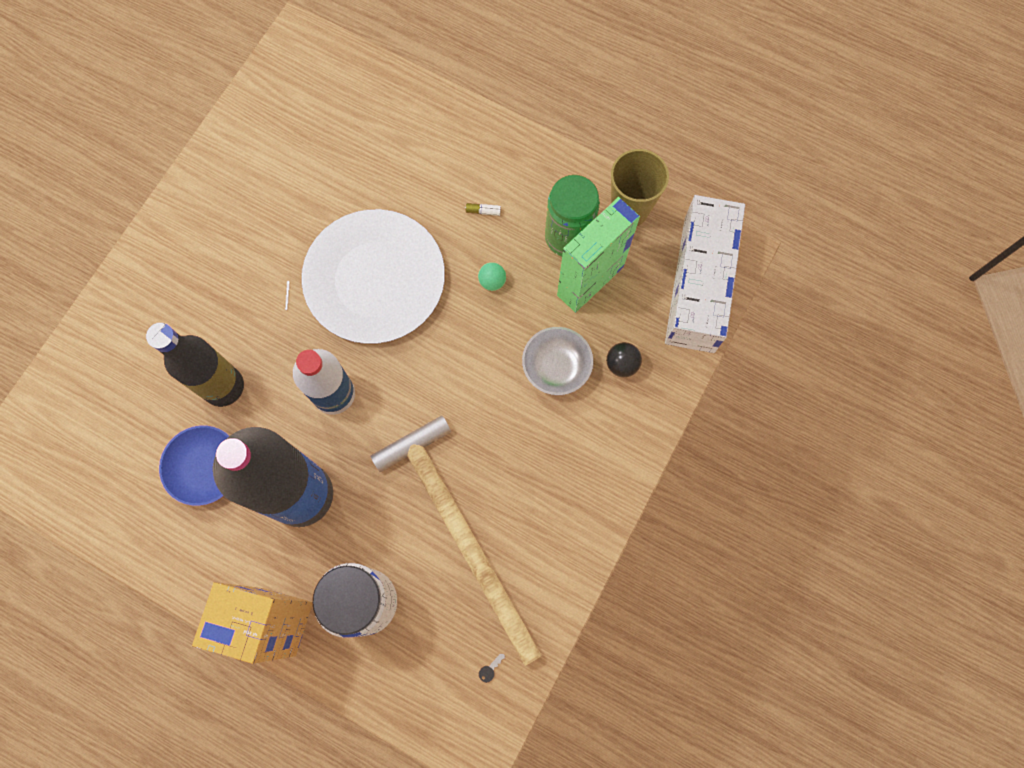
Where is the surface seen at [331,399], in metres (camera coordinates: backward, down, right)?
(-1.169, 0.020, -0.234)

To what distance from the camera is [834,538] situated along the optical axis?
187.1cm

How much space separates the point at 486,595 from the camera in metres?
1.163

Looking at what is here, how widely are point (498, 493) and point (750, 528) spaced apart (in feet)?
2.795

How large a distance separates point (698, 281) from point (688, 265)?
2.6 cm

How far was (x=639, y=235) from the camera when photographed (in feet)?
4.294

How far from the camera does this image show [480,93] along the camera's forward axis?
2.132m

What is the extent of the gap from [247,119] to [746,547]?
125.7cm

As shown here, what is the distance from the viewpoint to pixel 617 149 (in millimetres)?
2095

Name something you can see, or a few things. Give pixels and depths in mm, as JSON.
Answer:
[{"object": "battery", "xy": [483, 209], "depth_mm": 1304}, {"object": "jar", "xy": [569, 210], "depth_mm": 1176}]

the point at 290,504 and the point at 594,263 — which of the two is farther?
the point at 594,263

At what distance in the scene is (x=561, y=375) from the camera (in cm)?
125.2

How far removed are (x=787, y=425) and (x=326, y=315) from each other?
1.097 m

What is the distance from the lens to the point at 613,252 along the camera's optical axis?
1172 millimetres

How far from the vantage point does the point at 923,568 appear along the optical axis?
1.856 metres

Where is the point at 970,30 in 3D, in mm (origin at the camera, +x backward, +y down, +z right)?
(-2176, -853, 1106)

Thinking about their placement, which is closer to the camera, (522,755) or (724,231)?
(724,231)

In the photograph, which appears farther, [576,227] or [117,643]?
[117,643]
